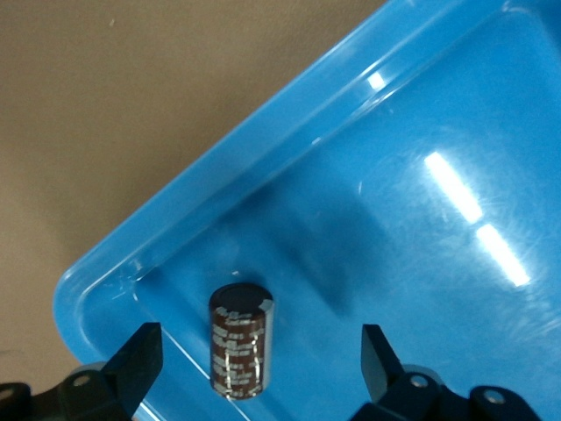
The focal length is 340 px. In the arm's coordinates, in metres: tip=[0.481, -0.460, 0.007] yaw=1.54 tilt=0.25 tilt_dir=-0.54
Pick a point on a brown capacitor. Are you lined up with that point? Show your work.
Brown capacitor: at (239, 339)
Spot straight below the gripper: (261, 342)
Gap right in the picture ≈ -0.006 m
Gap up in the picture ≈ 0.014 m
Picture right, in the arm's axes = (cos(yaw), sin(yaw)) = (cos(1.54), sin(1.54)) = (0.031, 1.000)
Picture up, in the arm's axes = (-sin(yaw), cos(yaw)) = (-1.000, 0.031)
Move = gap right · picture right + gap up · picture up = -0.006 · (0.031, 1.000) + 0.014 · (-1.000, 0.031) = (-0.014, -0.006) m
Target = tip + move = (0.481, -0.460) + (-0.014, -0.006) = (0.467, -0.466) m
Distance to move = √((-0.014)² + (-0.006)²) = 0.015 m
Lined up (within 0.02 m)? 0.015 < 0.02, so yes
